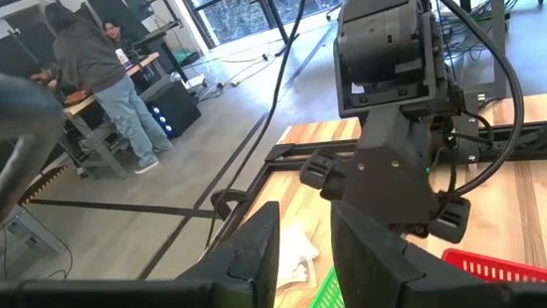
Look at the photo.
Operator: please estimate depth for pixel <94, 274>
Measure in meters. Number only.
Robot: 2.276
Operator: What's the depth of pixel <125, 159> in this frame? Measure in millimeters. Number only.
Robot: 3880
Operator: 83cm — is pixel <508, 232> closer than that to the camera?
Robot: yes
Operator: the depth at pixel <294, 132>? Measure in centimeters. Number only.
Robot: 86.2
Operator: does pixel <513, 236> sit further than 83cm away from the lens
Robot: no
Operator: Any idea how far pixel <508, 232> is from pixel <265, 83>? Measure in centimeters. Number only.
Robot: 372.4
